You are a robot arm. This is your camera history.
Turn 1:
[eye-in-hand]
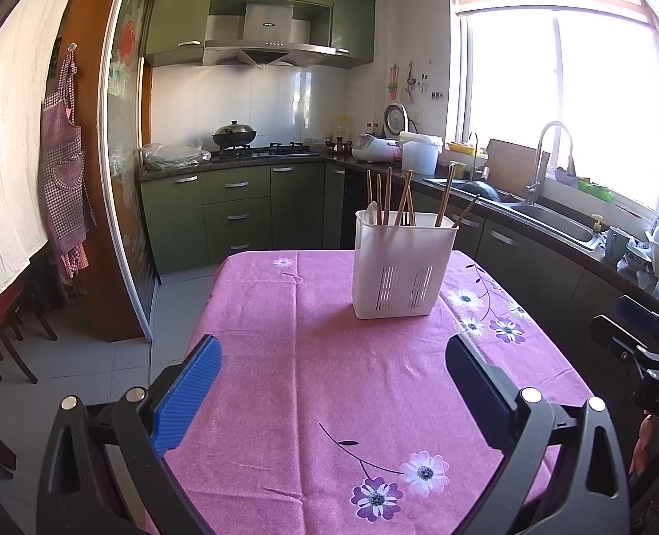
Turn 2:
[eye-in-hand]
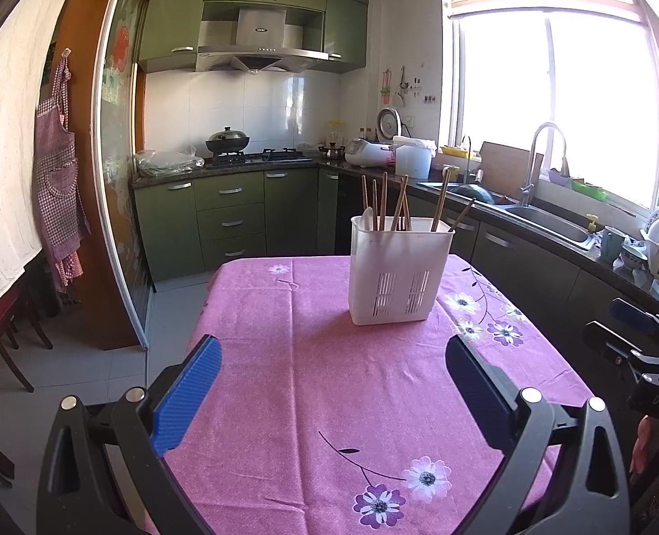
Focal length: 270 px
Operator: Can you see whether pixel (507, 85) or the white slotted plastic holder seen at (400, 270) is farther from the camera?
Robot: pixel (507, 85)
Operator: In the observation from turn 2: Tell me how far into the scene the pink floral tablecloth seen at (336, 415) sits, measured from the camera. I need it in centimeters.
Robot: 27.2cm
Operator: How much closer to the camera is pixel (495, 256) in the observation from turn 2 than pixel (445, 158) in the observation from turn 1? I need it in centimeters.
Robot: 70.0cm
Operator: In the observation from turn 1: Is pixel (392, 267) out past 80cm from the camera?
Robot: no
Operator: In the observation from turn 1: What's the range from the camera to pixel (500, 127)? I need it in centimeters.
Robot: 124.6cm
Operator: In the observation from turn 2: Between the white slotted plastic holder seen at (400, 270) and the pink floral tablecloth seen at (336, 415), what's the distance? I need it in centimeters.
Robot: 21.0cm
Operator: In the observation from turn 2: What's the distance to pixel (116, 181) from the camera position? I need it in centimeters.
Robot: 105.4cm
